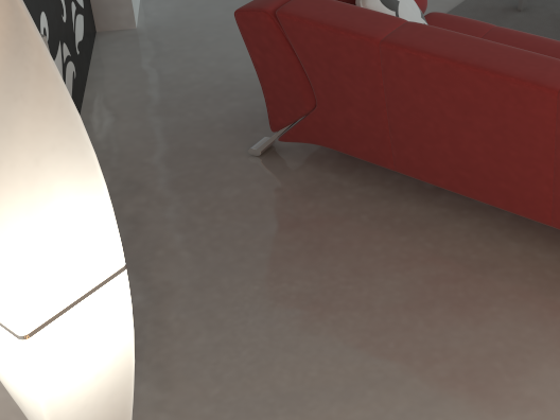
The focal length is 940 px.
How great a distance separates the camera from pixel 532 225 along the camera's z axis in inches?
131

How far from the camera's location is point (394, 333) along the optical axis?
295 centimetres

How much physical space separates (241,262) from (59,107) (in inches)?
73.6

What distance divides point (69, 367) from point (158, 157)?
2184mm

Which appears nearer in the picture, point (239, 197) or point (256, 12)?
point (256, 12)

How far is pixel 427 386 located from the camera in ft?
9.11

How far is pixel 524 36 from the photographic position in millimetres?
3595

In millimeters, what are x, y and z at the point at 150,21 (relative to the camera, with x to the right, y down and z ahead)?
(-658, -954, 4756)

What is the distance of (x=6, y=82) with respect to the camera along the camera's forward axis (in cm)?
136

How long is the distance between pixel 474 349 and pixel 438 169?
2.13 ft

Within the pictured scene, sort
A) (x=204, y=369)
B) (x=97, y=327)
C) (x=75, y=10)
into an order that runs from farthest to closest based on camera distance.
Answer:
(x=75, y=10)
(x=204, y=369)
(x=97, y=327)

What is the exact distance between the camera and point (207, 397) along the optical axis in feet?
9.19

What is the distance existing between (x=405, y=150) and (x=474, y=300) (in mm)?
569

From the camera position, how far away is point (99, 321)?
168cm

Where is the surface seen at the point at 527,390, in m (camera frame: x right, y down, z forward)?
(0.72, 0.53, 2.74)

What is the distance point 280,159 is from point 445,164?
2.64 feet

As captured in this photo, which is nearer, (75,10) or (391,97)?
(391,97)

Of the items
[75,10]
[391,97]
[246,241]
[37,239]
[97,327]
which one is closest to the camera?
[37,239]

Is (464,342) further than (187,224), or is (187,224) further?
(187,224)

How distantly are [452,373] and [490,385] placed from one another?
0.12m

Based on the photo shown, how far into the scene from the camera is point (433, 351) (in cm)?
289

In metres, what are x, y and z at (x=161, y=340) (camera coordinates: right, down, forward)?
(-0.37, 0.41, 2.99)

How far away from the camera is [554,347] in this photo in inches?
113
